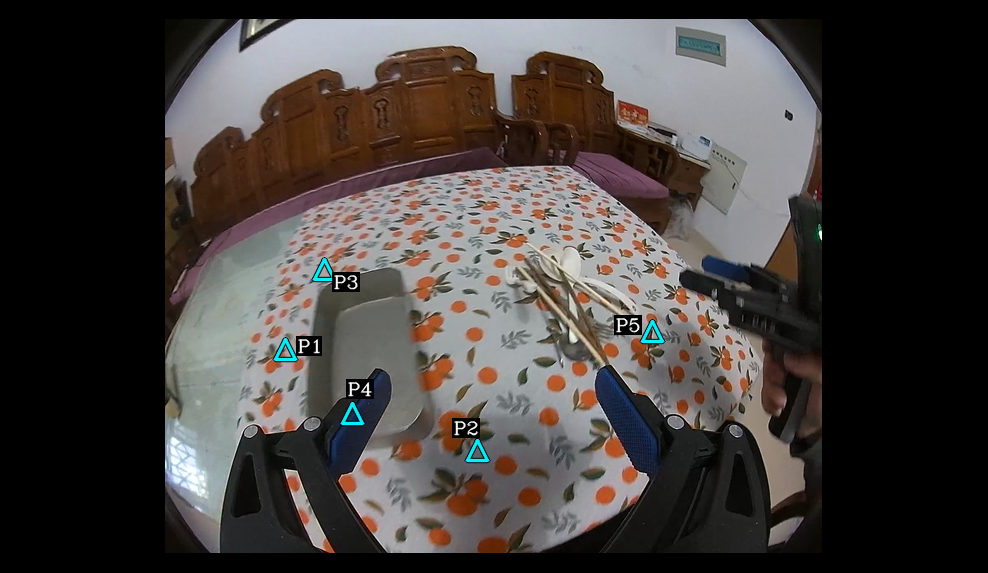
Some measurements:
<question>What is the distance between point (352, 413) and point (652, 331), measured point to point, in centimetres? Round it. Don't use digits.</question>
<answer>Thirty-six centimetres.</answer>
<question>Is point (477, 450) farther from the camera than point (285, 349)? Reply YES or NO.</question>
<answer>NO.</answer>
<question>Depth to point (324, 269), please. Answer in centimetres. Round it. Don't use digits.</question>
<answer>Thirty-nine centimetres.</answer>
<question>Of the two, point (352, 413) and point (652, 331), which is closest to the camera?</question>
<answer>Point (352, 413).</answer>
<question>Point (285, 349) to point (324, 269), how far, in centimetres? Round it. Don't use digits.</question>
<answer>Seventeen centimetres.</answer>
